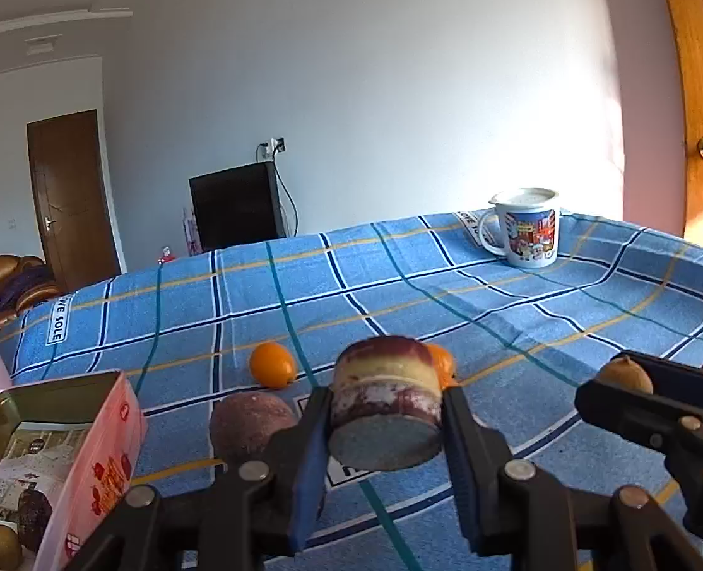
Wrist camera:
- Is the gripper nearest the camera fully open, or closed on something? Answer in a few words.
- Closed on an object.
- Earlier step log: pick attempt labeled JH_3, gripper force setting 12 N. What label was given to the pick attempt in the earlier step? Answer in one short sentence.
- The pick attempt was labeled JH_3.
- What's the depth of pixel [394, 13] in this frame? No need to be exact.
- approximately 1205 millimetres
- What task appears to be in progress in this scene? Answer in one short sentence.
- A robot seems to be picking up food items from a cloth-covered table, possibly to put them in a box.
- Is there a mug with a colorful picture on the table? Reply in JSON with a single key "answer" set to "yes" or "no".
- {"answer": "yes"}
